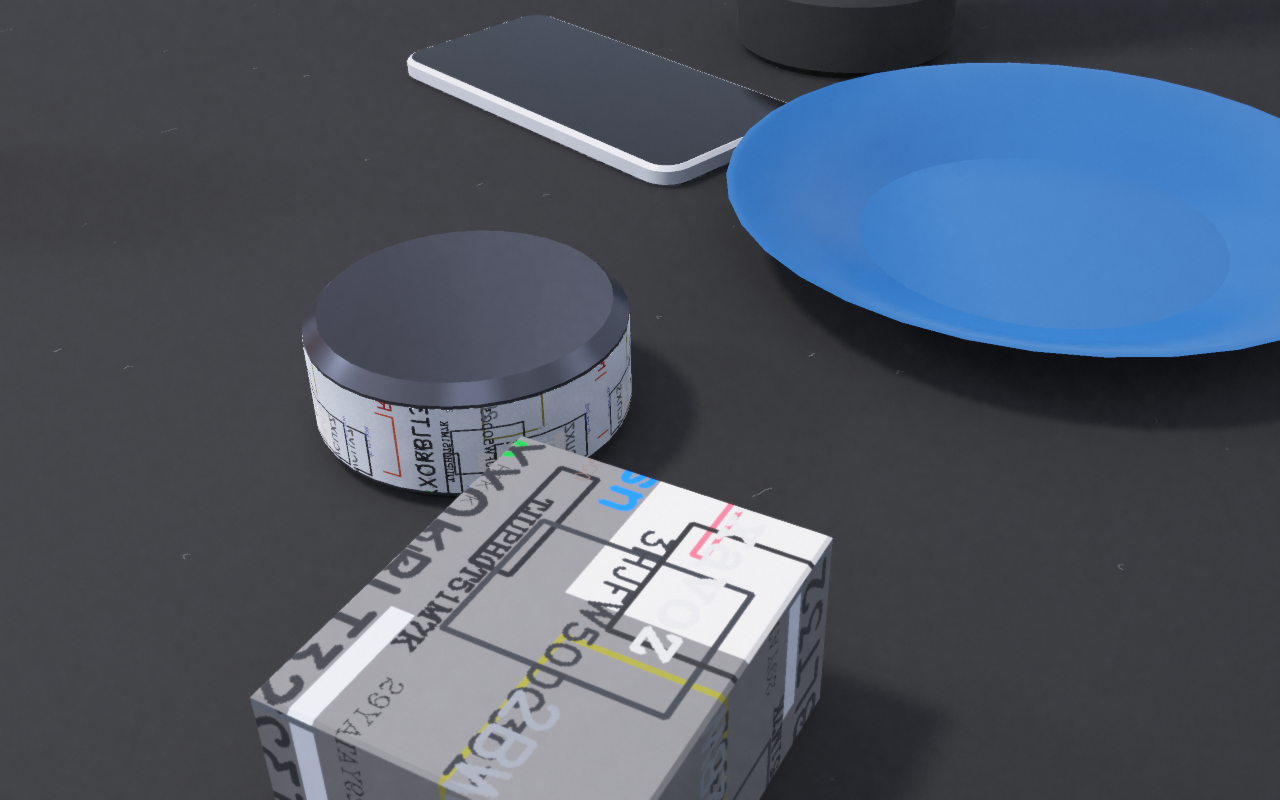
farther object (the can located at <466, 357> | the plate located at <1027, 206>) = the plate
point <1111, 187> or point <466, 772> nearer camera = point <466, 772>
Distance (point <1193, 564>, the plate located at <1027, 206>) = 17.6 cm
